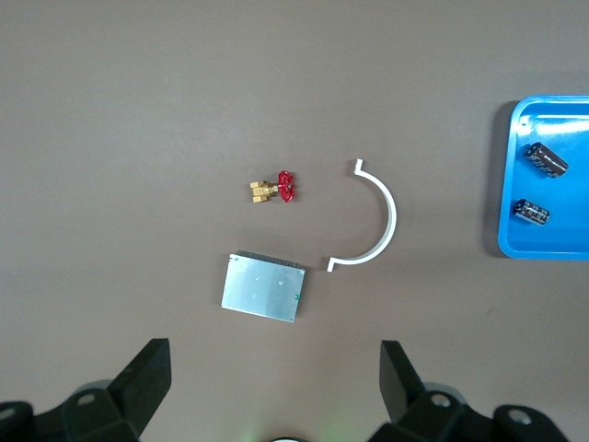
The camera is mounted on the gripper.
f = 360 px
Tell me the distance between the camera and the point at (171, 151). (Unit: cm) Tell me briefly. Depth: 61.9 centimetres.
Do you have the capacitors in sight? yes
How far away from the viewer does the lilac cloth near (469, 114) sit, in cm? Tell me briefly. This photo doesn't show any lilac cloth.
